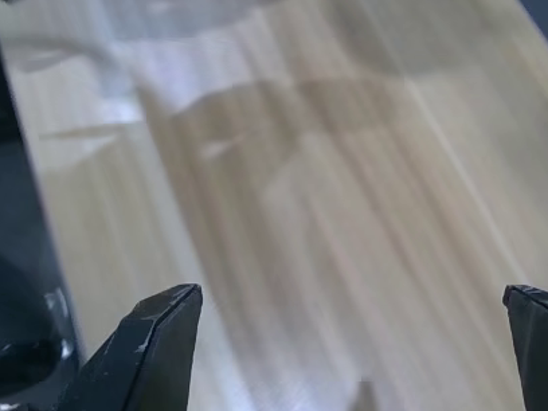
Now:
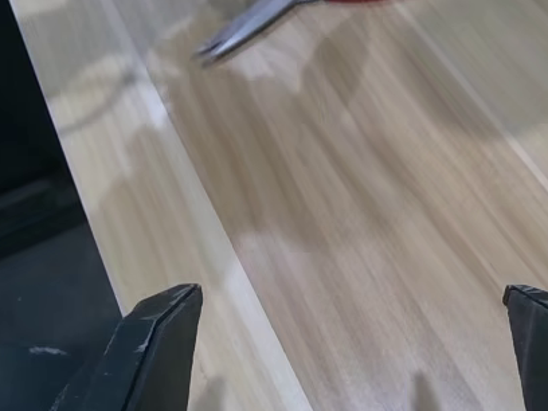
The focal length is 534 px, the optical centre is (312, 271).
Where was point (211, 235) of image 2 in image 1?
[129, 113]
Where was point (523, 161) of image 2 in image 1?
[414, 97]
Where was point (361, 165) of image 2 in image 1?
[276, 77]
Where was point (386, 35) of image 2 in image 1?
out of view
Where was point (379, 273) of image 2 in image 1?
[277, 166]
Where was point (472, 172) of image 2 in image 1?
[370, 98]
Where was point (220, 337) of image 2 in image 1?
[125, 199]
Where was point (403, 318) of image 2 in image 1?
[291, 205]
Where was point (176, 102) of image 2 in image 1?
out of view
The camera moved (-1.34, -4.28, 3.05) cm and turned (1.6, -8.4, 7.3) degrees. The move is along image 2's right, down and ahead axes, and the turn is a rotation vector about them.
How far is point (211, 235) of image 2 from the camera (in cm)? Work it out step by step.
In image 1: (129, 113)
Lens distortion: small
With the camera's turn undone = (129, 113) rotated by (-1.6, 8.4, -7.3) degrees = (197, 154)
Disparity in y = 154 - 235 = -81 px
Pixels from centre = 154 - 271 = -117 px
Depth = (focal length * move down - pixels from centre * move ahead) / disparity = (534 * (-4.28) - (-117) * 3.05) / (-81) = (-2285.52 - (-356.85)) / (-81) = -1928.67 / (-81) = 23.8 cm
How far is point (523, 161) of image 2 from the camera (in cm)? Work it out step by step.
In image 1: (414, 97)
Lens distortion: small
With the camera's turn undone = (414, 97) rotated by (-1.6, 8.4, -7.3) degrees = (473, 90)
Disparity in y = 90 - 161 = -71 px
Pixels from centre = 90 - 271 = -181 px
Depth = (focal length * move down - pixels from centre * move ahead) / disparity = (534 * (-4.28) - (-181) * 3.05) / (-71) = (-2285.52 - (-552.05)) / (-71) = -1733.47 / (-71) = 24.4 cm
